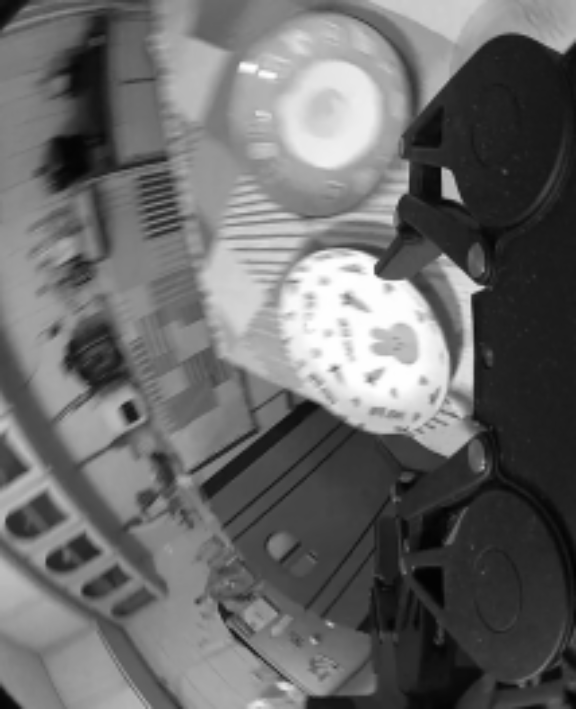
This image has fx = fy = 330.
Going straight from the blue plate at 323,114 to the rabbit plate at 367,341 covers 233 mm.
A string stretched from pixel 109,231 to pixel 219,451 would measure 1139 mm.
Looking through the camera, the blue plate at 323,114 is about 242 mm away.
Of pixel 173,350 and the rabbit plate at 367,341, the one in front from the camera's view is the rabbit plate at 367,341.
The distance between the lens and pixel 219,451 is 1582 mm.
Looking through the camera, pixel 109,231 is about 933 mm away.
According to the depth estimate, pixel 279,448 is 607 mm from the camera.
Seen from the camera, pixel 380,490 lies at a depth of 525 mm.
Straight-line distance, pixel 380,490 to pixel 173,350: 1029 mm.
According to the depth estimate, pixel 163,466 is 1612 mm from the camera.
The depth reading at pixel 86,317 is 1303 mm.
